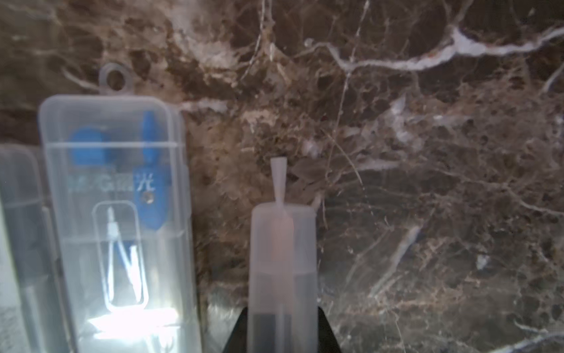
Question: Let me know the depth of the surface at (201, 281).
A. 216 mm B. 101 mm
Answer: B. 101 mm

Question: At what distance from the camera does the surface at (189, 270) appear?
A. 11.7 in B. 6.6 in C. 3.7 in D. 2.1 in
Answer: C. 3.7 in

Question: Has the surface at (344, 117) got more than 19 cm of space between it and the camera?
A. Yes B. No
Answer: B. No

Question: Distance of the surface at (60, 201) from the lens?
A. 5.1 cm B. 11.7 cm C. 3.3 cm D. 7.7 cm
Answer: D. 7.7 cm

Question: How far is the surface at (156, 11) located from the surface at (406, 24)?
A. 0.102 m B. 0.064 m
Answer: A. 0.102 m

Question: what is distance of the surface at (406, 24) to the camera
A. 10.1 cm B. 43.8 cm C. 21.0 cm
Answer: A. 10.1 cm

